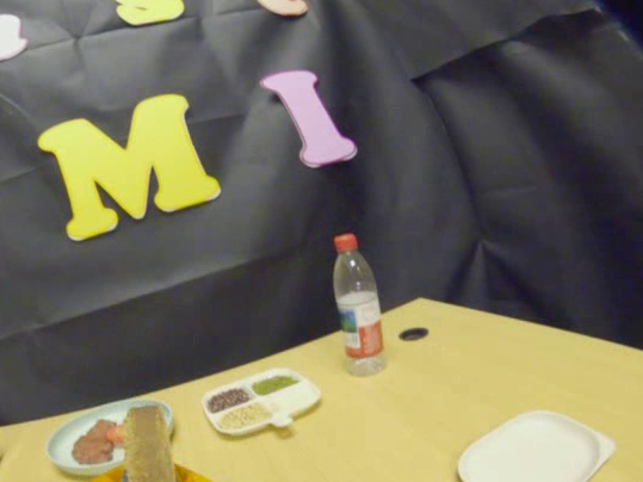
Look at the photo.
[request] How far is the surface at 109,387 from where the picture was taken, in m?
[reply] around 0.685 m
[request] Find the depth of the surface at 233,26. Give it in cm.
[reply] around 90.1 cm
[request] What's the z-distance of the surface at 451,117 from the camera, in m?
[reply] around 1.041 m
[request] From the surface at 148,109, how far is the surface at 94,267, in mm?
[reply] around 453 mm
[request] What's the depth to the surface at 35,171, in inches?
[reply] around 26.4 in
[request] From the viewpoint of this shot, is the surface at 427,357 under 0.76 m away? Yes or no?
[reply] yes
